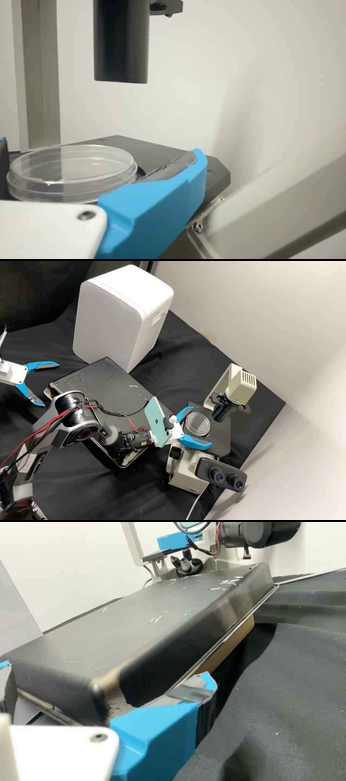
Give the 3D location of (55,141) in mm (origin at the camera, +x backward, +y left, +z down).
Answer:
(-281, 137, 13)

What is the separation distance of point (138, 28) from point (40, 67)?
5.51 inches

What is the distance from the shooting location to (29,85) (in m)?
0.254

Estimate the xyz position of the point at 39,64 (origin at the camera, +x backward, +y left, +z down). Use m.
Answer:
(-0.259, 0.143, -0.071)

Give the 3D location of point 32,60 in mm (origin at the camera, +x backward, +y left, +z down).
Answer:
(-253, 147, -74)

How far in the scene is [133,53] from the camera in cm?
18.8

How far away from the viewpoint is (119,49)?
183mm

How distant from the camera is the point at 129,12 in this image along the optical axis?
0.179 metres

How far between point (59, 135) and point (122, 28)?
6.51 inches

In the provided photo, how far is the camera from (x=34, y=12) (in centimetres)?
24.8

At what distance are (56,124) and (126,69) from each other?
0.469ft

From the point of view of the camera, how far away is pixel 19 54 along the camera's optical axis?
24.7 centimetres

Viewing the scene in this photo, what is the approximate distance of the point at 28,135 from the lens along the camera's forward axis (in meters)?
0.260

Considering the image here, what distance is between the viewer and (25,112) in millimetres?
256

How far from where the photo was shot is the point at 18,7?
23.7 cm
